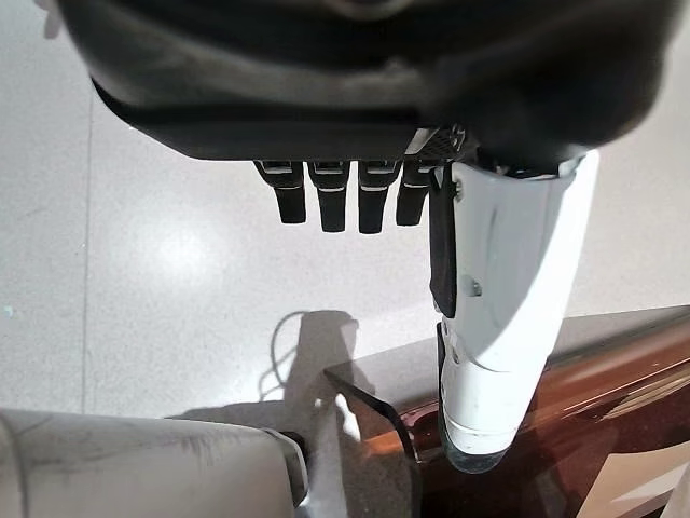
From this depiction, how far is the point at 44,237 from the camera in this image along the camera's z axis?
584 mm

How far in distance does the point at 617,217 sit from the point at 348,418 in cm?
66.3

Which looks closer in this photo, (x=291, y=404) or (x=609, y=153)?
(x=291, y=404)

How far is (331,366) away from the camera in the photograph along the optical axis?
555 millimetres

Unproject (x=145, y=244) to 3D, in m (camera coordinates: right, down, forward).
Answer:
(-0.356, -0.017, 0.602)

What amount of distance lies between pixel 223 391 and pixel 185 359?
7.7cm

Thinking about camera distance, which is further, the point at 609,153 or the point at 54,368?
the point at 609,153

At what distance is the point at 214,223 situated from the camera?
63.2 centimetres

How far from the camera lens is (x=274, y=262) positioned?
0.616 m

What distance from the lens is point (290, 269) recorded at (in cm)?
61.4

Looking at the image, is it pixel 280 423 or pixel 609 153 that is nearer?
pixel 280 423

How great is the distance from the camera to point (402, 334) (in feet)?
1.938

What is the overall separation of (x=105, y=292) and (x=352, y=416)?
1.436 ft

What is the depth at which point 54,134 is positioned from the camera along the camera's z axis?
66.1 centimetres

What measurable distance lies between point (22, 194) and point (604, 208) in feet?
3.613

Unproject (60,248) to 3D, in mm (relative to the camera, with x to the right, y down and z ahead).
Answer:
(-483, -9, 581)

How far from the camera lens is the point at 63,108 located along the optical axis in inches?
26.94

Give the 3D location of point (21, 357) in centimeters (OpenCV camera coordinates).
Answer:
(-48.5, 15.1, 51.1)

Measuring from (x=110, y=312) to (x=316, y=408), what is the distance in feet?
1.170

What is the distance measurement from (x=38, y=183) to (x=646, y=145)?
1225 mm

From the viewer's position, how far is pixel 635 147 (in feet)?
2.511
